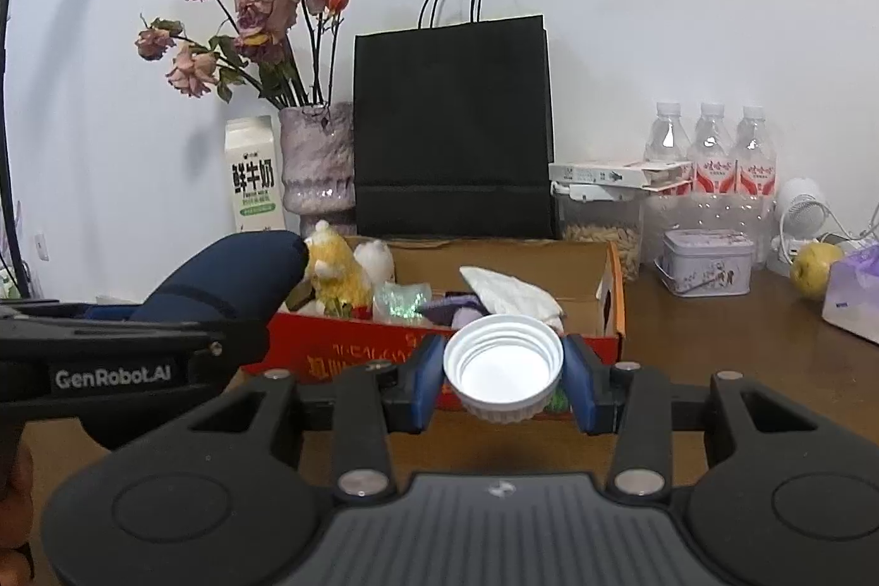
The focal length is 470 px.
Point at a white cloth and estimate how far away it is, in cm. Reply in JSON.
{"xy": [512, 290], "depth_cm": 37.2}
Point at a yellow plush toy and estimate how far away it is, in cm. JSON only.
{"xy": [335, 268], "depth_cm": 43.6}
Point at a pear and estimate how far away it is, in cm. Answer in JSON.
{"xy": [816, 262], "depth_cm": 44.5}
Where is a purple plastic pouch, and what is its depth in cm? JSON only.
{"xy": [876, 293], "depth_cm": 35.0}
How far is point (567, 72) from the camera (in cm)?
61.3
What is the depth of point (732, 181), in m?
0.559
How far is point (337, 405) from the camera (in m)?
0.078
